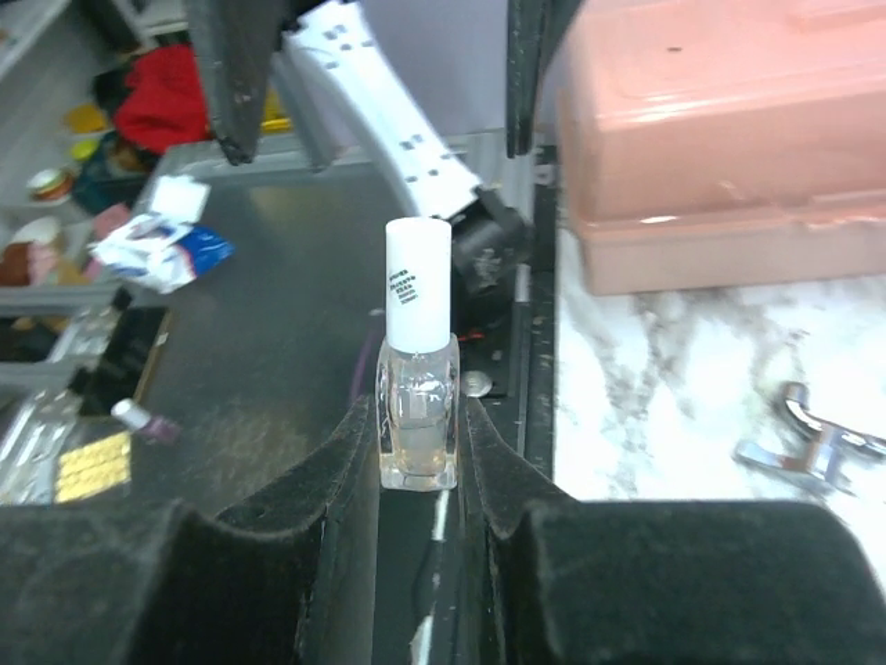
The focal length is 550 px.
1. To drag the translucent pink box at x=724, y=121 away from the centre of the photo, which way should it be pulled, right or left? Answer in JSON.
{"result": "right"}
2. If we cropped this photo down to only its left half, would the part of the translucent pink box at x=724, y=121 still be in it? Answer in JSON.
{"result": "no"}
